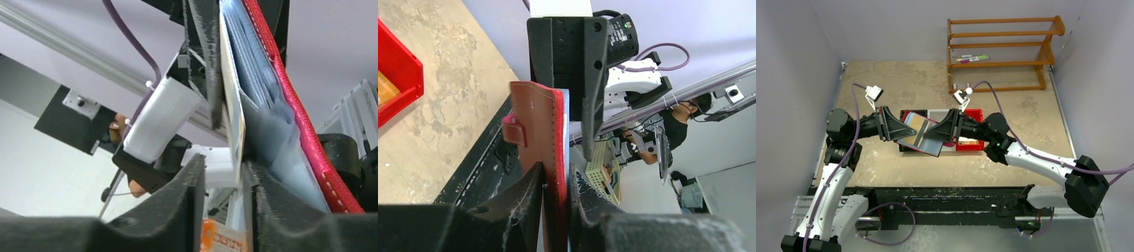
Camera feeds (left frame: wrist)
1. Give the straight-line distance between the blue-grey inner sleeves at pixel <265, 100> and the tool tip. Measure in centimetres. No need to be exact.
It measures 4 cm.
